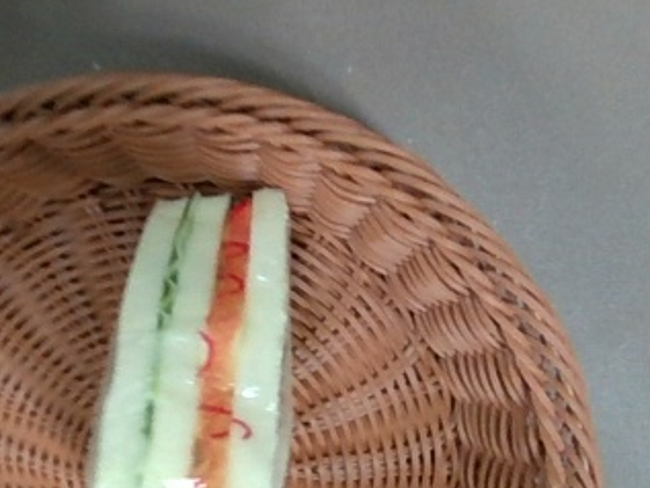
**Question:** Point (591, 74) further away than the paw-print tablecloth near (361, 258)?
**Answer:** The camera can't see the paw-print tablecloth from here.

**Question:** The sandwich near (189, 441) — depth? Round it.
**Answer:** The camera is 20 cm from the sandwich near (189, 441).

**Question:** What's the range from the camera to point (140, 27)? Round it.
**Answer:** Point (140, 27) sits about 28 cm away.

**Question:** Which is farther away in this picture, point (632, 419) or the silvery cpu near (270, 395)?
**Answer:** I can't find the silvery cpu in this picture.

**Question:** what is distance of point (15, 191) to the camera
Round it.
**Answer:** 26 cm, roughly.

